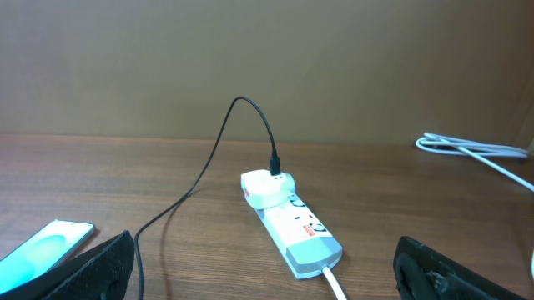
left/right distance from the fingertips to the phone at (x=56, y=241)
Answer in m.
left 0.263
How much reach is still needed along the approach axis to get level with the phone at (x=56, y=241)? Answer in m. Leave out the unit.
0.185
